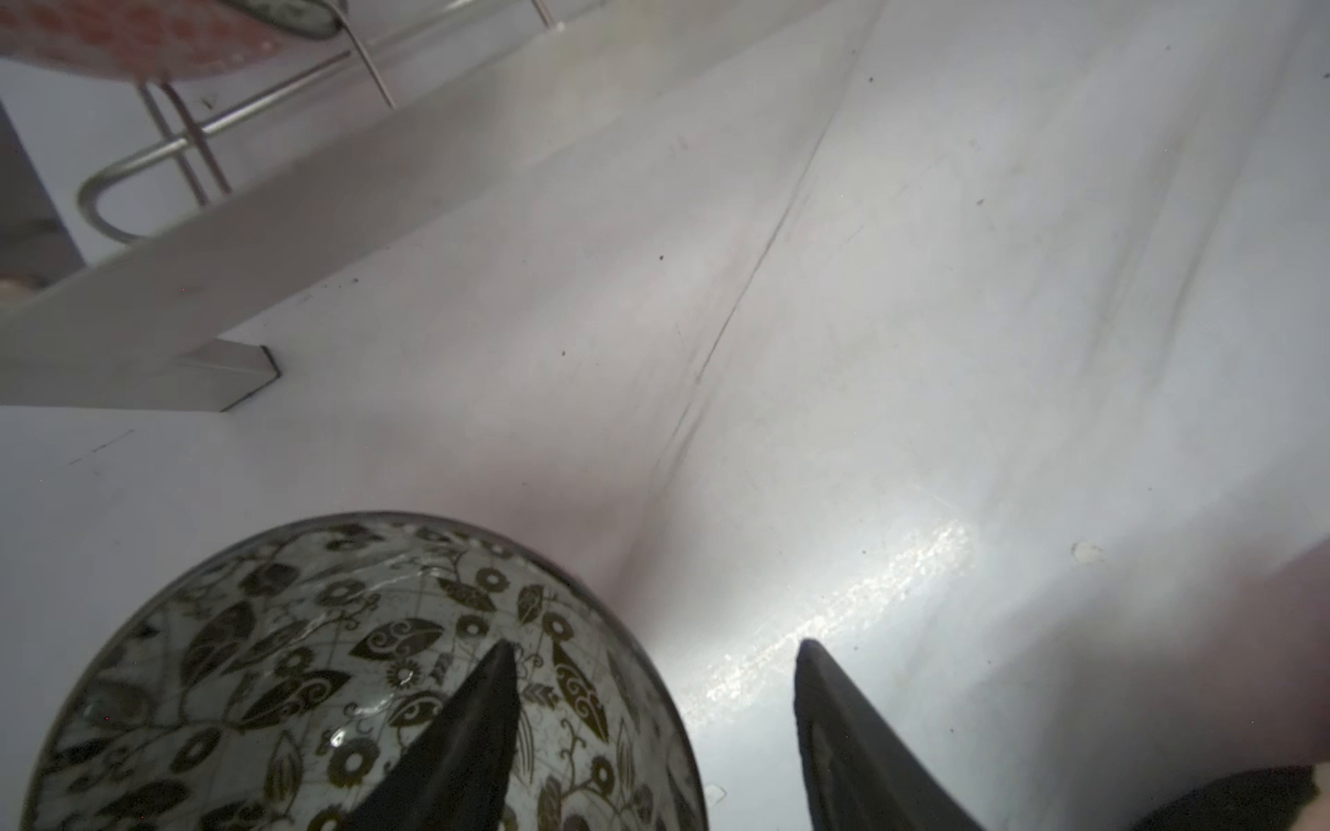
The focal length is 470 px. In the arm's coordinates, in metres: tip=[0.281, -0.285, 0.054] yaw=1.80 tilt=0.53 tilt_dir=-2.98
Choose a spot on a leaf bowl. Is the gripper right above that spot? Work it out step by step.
Leaf bowl: pixel (288, 684)
Going straight down, the gripper lands at: (647, 594)
Offset right in the picture ≈ -0.087 m
Offset up in the picture ≈ -0.013 m
Picture right, in the arm's axes = (cos(yaw), sin(yaw)) = (cos(1.80), sin(1.80)) = (-0.227, 0.974)
Picture up, in the arm's axes = (-sin(yaw), cos(yaw)) = (-0.974, -0.227)
Move = offset right × picture right + offset up × picture up = -0.087 × (-0.227, 0.974) + (-0.013) × (-0.974, -0.227) = (0.032, -0.082) m
New position = tip + move = (0.281, -0.285) + (0.032, -0.082) = (0.313, -0.367) m
Distance to move = √(0.032² + (-0.082)²) = 0.088 m
Lined up (within 0.02 m)? 0.088 ≥ 0.02, so no
